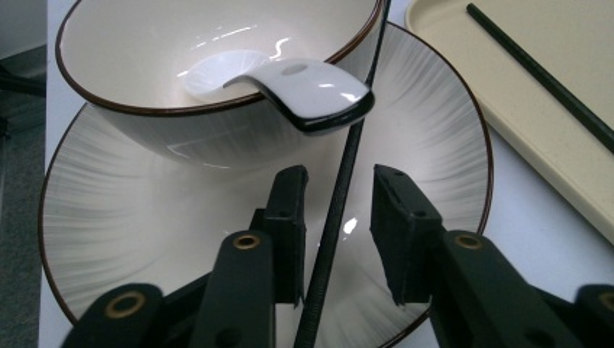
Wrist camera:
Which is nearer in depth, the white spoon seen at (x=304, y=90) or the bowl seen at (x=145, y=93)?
white spoon

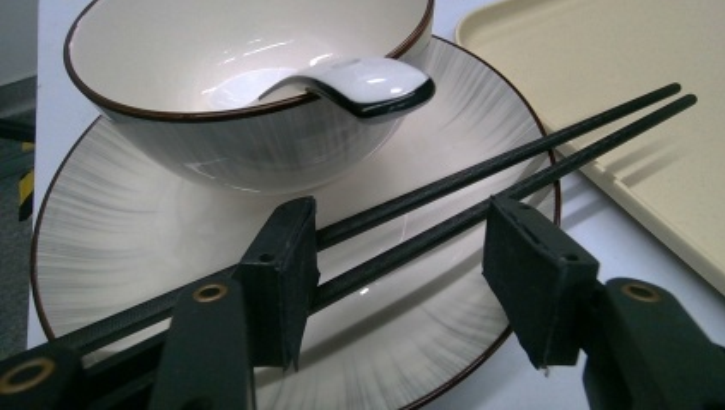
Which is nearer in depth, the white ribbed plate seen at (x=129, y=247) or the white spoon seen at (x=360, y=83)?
white spoon

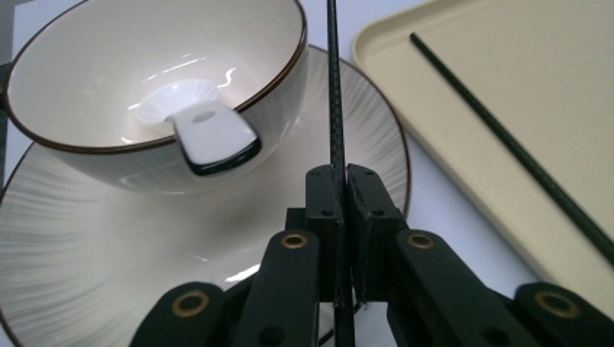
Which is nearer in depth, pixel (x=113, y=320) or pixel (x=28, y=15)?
pixel (x=113, y=320)

